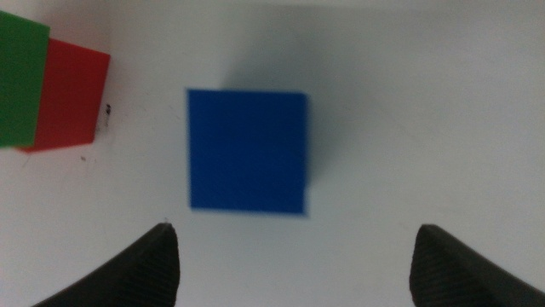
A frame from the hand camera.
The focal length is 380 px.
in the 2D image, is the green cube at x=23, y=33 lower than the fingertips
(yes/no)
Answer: No.
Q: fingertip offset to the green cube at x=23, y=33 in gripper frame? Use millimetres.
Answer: Left: 100 mm / up: 64 mm / forward: 50 mm.
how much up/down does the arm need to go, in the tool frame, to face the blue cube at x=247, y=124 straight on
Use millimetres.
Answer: Up: 28 mm.
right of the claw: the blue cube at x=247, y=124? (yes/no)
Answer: No.
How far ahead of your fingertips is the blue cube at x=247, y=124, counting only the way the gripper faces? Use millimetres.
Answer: 54 mm.
